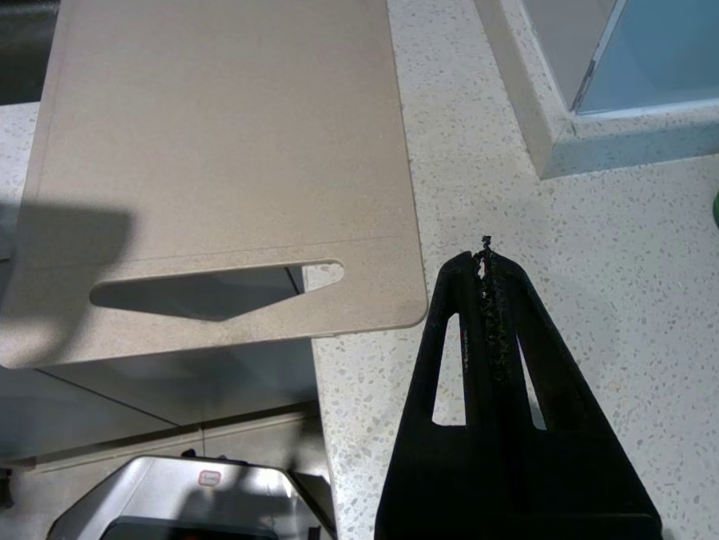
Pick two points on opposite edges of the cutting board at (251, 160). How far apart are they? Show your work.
True size ~ 23.9 cm
Opposite edges: (26, 185), (404, 144)
Size in the image = sqrt((404 - 26)**2 + (185 - 144)**2) = 380 px
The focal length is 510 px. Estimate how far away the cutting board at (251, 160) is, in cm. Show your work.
Distance from the camera = focal length * true size / size in the image = 510 * 23.9 / 380 = 32.1 cm
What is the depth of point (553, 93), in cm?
33.7
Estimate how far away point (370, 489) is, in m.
0.27
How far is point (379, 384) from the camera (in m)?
0.29
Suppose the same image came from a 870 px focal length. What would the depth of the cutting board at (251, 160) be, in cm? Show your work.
Distance from the camera = focal length * true size / size in the image = 870 * 23.9 / 380 = 54.7 cm
